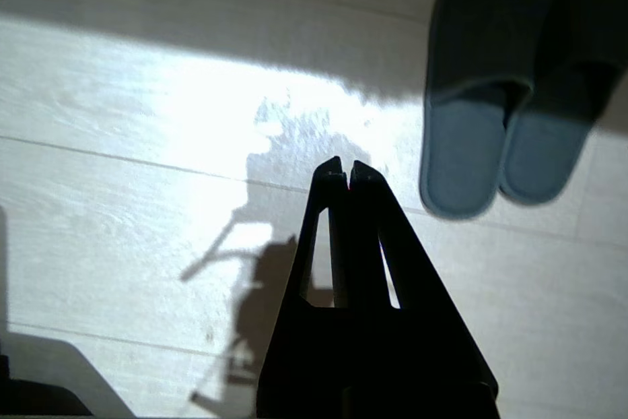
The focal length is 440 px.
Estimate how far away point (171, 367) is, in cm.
47.3
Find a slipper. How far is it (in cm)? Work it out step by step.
Position in the image: (486, 20)
Edges: (426, 77), (530, 91)
Span in pixels = sqrt((530 - 426)**2 + (91 - 77)**2) = 105 px
Actual span ~ 10.0 cm
Distance from the camera = focal length * actual span / span in pixels = 440 * 10.0 / 105 = 41.9 cm
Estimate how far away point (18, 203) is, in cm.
44.9
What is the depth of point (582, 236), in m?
0.48
